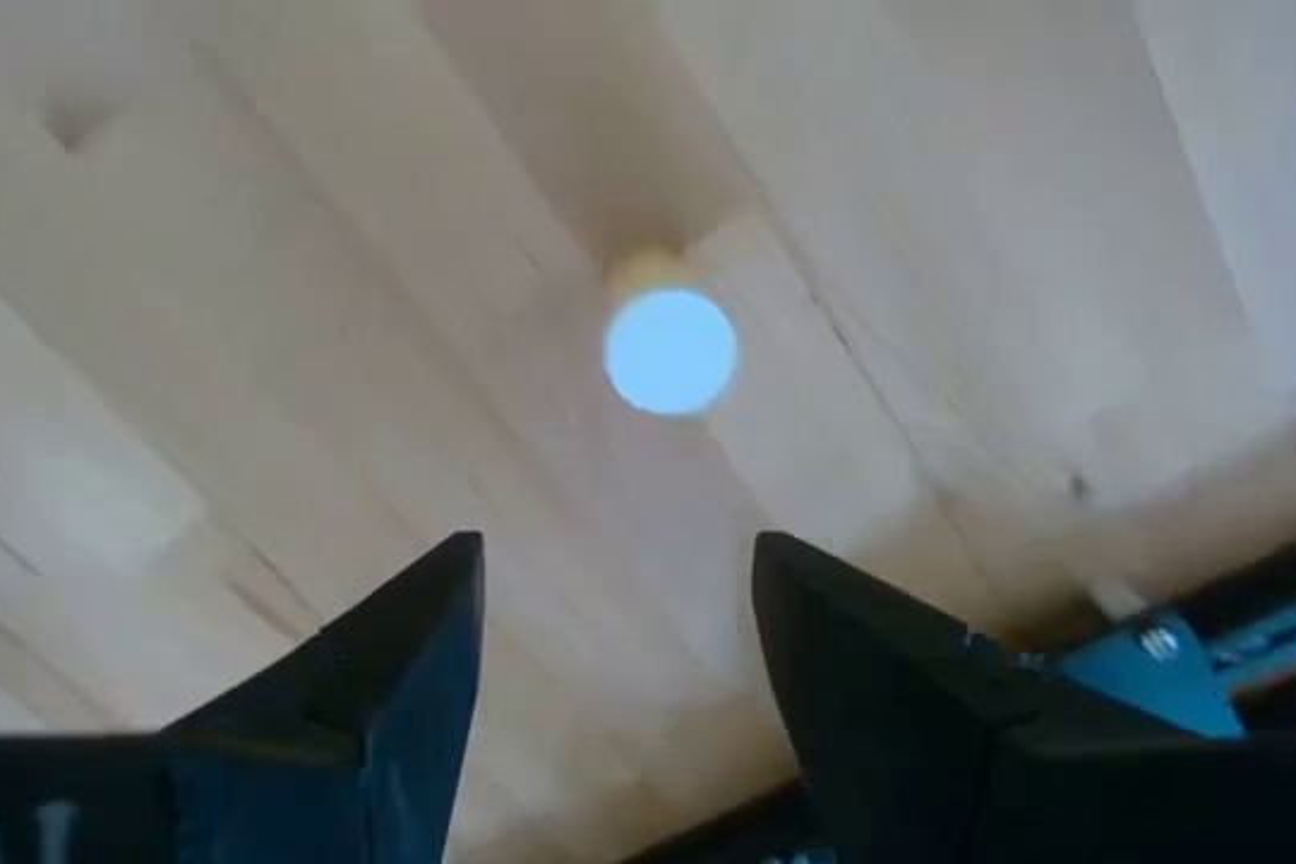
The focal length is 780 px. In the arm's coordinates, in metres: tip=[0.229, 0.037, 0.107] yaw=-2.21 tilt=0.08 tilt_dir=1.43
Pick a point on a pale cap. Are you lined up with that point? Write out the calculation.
Pale cap: pixel (670, 351)
Spot straight below the gripper: (627, 413)
Offset right in the picture ~ 0.008 m
Offset up in the picture ~ 0.013 m
Picture right, in the arm's axes = (cos(yaw), sin(yaw)) = (cos(-2.21), sin(-2.21)) = (-0.597, -0.803)
Picture up, in the arm's axes = (-sin(yaw), cos(yaw)) = (0.803, -0.597)
Move = offset right * picture right + offset up * picture up = 0.008 * (-0.597, -0.803) + 0.013 * (0.803, -0.597) = (0.006, -0.014) m
Target = tip + move = (0.229, 0.037) + (0.006, -0.014) = (0.235, 0.023) m
Distance to move = sqrt(0.006**2 + (-0.014)**2) = 0.015 m
Lined up (within 0.02 m)? 0.015 < 0.02, so yes
